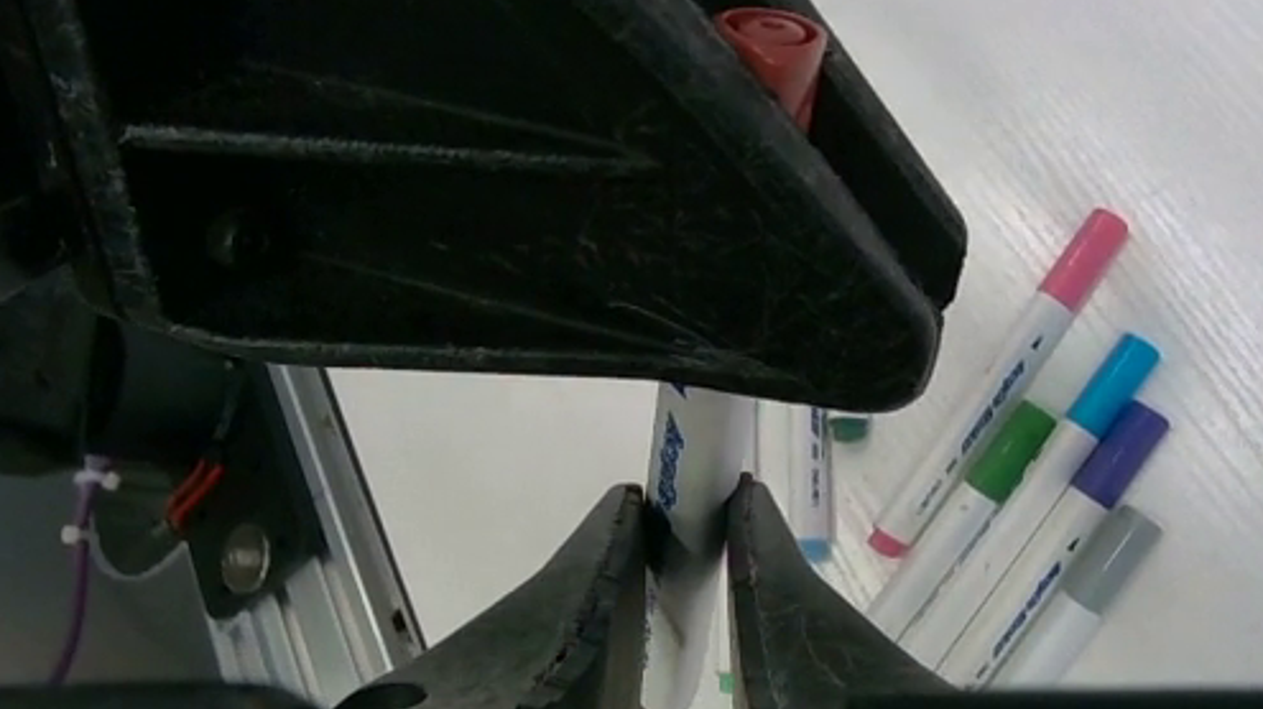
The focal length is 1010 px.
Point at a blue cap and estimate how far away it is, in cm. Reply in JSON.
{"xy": [1131, 365], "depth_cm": 28.0}
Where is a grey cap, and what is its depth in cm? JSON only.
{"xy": [1123, 534], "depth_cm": 27.7}
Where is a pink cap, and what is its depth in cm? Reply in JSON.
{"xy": [1072, 276], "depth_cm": 29.3}
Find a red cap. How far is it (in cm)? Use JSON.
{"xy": [779, 47], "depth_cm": 9.5}
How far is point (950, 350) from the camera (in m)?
0.314
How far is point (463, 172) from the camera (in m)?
0.093
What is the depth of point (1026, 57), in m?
0.320
